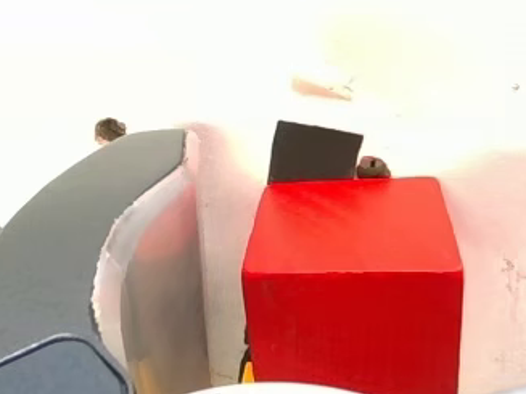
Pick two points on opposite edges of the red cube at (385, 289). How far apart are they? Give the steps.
Physical size ≈ 3.9 cm
Opposite edges: (243, 289), (462, 289)
Size in pixels = 462 − 243 = 219 px
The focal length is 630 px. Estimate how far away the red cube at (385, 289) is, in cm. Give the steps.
Depth = focal length × physical size / size in pixels = 630 × 3.9 / 219 = 11.2 cm
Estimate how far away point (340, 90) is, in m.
0.141
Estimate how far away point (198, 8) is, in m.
0.140
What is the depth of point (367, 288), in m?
0.114
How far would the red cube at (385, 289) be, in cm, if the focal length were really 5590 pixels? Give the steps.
Depth = focal length × physical size / size in pixels = 5590 × 3.9 / 219 = 99.5 cm
